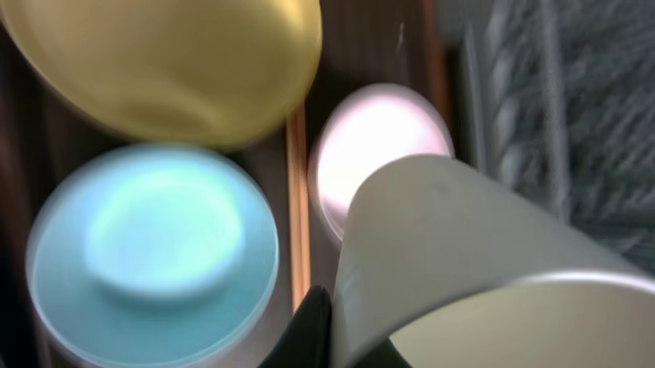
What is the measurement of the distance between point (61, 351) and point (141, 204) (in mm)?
94

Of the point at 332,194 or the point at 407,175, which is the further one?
the point at 332,194

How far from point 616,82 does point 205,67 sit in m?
0.463

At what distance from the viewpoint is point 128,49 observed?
21.5 cm

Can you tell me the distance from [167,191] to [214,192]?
0.098 ft

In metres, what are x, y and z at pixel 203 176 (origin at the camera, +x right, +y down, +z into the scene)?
(-0.085, -0.006, 0.223)

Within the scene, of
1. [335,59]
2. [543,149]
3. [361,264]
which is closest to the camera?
[361,264]

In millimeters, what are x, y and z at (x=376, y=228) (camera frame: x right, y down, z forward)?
(13, 12, 94)

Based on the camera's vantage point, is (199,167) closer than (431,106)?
Yes

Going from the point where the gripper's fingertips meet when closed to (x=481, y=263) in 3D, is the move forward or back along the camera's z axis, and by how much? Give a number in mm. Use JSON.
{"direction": "back", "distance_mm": 31}

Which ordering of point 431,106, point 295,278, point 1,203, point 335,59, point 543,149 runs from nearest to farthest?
point 1,203
point 295,278
point 335,59
point 431,106
point 543,149

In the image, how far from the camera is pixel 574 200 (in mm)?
419

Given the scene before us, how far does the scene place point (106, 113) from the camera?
8.14 inches

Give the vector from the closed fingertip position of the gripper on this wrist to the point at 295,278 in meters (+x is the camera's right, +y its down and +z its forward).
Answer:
(-0.027, 0.041, 0.168)

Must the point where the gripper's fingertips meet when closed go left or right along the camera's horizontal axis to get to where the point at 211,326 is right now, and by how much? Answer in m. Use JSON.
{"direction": "left", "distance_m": 0.076}

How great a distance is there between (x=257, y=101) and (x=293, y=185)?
7.0 centimetres

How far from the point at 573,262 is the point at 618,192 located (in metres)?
0.458

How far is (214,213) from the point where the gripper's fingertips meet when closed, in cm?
15.9

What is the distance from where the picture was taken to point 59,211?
184 mm

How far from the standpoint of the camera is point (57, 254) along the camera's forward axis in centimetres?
17.6

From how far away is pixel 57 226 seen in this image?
0.586 feet

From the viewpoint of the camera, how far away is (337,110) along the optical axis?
284 millimetres

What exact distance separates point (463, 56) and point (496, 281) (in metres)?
0.308

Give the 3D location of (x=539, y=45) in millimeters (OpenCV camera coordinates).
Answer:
(250, -167, 392)

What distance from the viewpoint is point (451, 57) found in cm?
32.6

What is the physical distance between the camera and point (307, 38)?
0.836 feet

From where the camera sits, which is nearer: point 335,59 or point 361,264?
point 361,264
